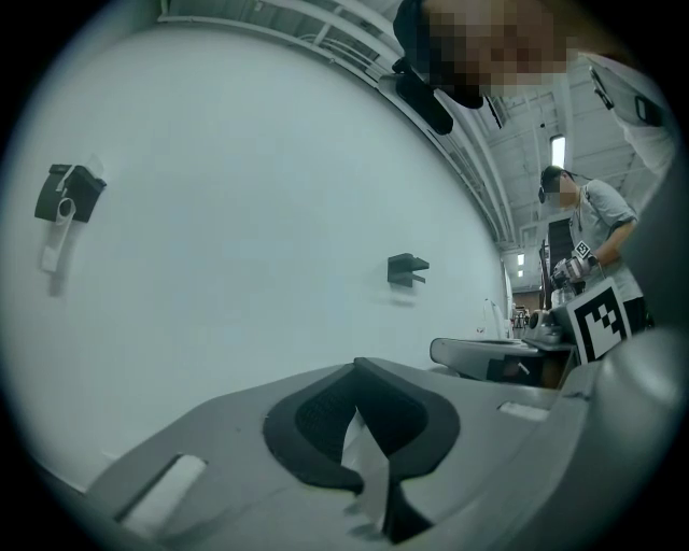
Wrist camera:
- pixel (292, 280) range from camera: 0.406 m
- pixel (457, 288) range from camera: 1.026 m
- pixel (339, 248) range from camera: 0.504 m
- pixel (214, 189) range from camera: 0.311 m
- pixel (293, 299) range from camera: 0.400 m
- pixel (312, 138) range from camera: 0.499 m
